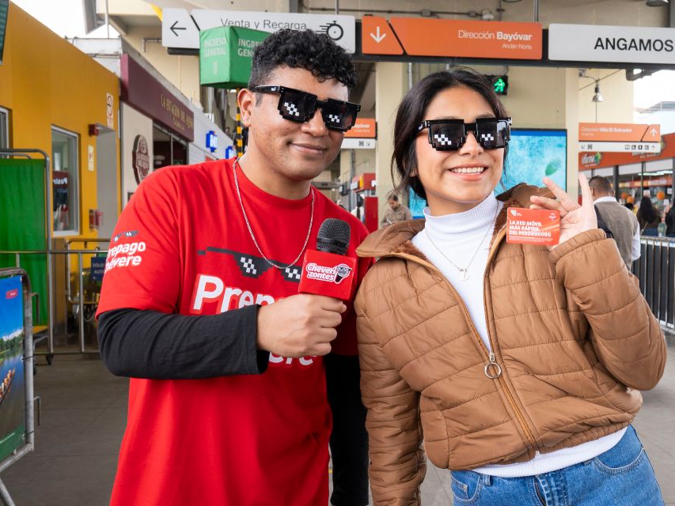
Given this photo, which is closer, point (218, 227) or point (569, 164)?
point (218, 227)

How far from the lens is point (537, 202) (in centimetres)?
141

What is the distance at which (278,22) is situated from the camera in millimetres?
7450

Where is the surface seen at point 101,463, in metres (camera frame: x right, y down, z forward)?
(-1.54, 1.38, 3.91)

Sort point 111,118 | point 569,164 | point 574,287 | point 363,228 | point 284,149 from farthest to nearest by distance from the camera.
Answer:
1. point 569,164
2. point 111,118
3. point 363,228
4. point 284,149
5. point 574,287

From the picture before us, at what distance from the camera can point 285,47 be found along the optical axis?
1.57 metres

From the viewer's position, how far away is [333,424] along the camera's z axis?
1854mm

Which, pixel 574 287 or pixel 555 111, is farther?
pixel 555 111

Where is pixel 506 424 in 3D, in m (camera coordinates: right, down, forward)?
(0.40, 0.41, 1.42)

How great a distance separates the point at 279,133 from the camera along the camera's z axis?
1.58m

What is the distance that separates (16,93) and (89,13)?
140 inches

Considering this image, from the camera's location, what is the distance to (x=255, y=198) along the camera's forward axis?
1.62 meters

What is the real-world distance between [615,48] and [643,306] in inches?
287

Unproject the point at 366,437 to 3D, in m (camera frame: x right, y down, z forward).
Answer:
(0.09, 0.58, 1.88)

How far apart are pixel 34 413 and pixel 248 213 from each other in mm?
2066

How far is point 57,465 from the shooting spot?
389 centimetres

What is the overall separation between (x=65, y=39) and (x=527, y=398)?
9.04m

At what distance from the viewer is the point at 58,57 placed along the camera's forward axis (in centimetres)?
817

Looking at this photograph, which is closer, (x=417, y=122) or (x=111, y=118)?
(x=417, y=122)

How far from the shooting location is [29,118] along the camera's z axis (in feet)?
24.5

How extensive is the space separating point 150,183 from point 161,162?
1425cm

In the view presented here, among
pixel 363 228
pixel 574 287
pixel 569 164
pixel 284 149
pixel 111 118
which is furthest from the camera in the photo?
pixel 569 164

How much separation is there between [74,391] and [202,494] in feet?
15.2
